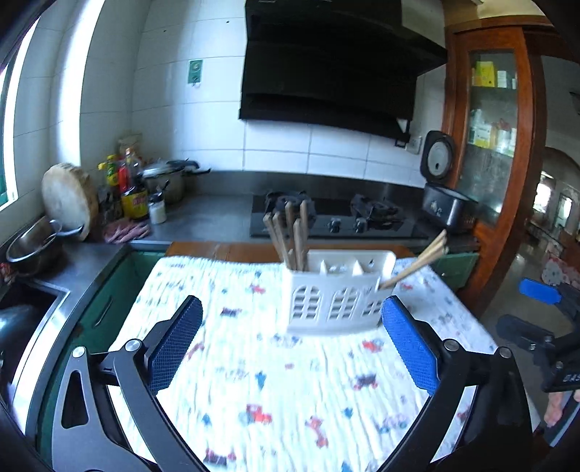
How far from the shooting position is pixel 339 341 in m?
0.361

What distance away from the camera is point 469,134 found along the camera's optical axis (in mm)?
915

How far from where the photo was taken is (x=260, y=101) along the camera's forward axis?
0.888m

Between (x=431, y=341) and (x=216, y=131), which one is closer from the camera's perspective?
(x=431, y=341)

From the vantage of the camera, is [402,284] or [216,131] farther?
[216,131]

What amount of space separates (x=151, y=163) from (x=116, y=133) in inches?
10.40

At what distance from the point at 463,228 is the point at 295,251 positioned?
1043 mm

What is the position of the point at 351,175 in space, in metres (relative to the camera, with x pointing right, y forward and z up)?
(0.324, 1.168, 0.324)

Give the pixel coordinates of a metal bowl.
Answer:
(32, 247)

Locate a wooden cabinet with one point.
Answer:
(493, 145)

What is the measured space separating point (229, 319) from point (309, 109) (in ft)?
3.095

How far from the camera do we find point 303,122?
957mm

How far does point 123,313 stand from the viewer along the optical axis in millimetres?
545

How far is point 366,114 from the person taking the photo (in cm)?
96.6

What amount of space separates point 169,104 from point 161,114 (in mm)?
65

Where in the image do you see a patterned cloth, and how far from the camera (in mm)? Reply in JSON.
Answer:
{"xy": [272, 363], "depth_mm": 314}

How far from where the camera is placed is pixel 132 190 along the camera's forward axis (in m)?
0.684

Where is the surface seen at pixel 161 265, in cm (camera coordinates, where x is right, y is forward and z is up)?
(-34.0, 50.6, -7.9)

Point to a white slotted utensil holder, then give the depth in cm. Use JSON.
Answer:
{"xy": [336, 290], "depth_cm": 32.5}

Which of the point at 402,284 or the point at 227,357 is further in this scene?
the point at 402,284

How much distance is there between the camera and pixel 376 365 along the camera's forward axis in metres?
0.312
